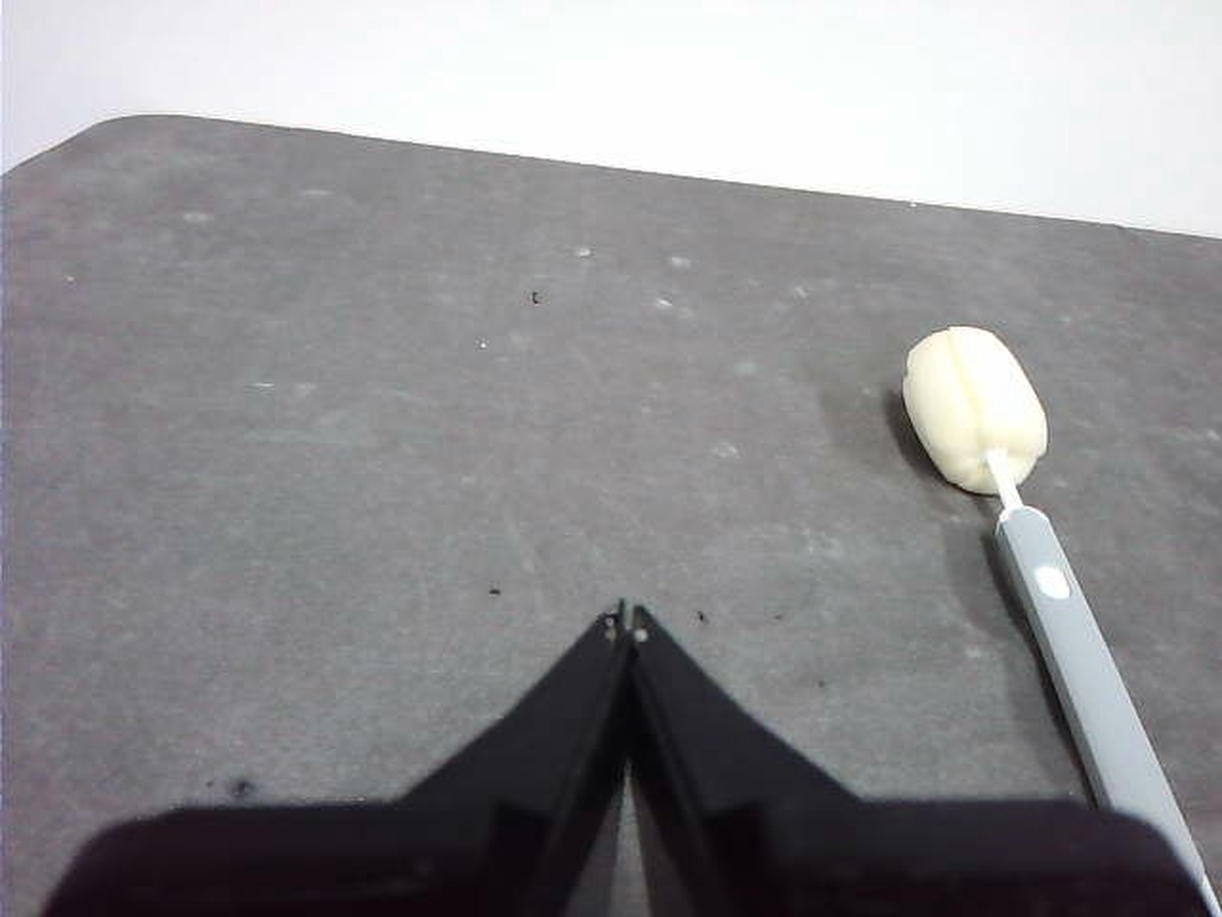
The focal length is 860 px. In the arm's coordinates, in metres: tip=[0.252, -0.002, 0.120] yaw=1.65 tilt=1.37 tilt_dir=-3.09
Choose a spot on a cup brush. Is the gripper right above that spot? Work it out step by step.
Cup brush: pixel (1041, 575)
Spot straight below the gripper: below the picture
Offset right in the picture ≈ 0.164 m
Offset up in the picture ≈ 0.146 m
Picture right, in the arm's axes = (cos(yaw), sin(yaw)) = (cos(1.65), sin(1.65)) = (-0.079, 0.997)
Picture up, in the arm's axes = (-sin(yaw), cos(yaw)) = (-0.997, -0.079)
Move = offset right × picture right + offset up × picture up = 0.164 × (-0.079, 0.997) + 0.146 × (-0.997, -0.079) = (-0.159, 0.152) m
New position = tip + move = (0.252, -0.002) + (-0.159, 0.152) = (0.093, 0.150) m
Distance to move = √((-0.159)² + 0.152²) = 0.220 m
Lined up (within 0.02 m)? 0.220 ≥ 0.02, so no
